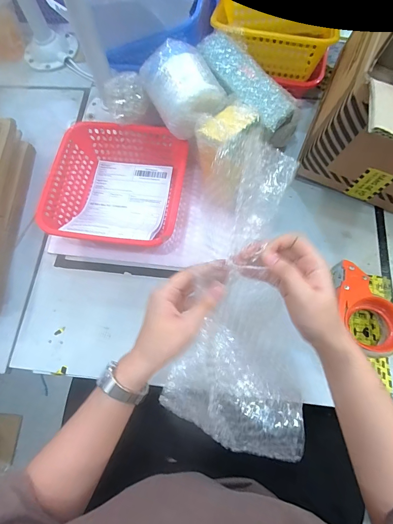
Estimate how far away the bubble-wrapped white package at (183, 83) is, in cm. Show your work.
Edge pixels: (166, 40), (215, 113)
True size ≈ 13.9 cm
Apparent size = √((215 − 166)² + (113 − 40)²) = 88 px
Focal length ≈ 300 px
Distance = focal length × true size / apparent size = 300 × 13.9 / 88 = 47.4 cm
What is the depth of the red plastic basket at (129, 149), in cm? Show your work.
Edge pixels: (44, 184), (183, 184)
True size ≈ 24.8 cm
Apparent size = 183 − 44 = 139 px
Distance = focal length × true size / apparent size = 300 × 24.8 / 139 = 53.5 cm
